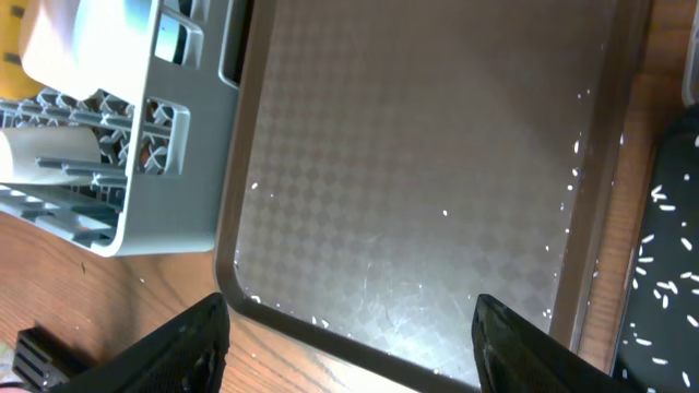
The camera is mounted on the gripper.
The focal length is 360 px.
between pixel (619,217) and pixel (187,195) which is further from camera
Pixel (187,195) is farther.
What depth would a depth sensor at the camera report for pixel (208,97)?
Depth: 12.6 inches.
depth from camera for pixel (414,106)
10.7 inches.
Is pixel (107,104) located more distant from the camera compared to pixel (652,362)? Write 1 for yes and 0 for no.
1
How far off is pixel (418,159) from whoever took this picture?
About 10.6 inches.
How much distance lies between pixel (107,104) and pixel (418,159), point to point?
Roughly 14.8 inches.
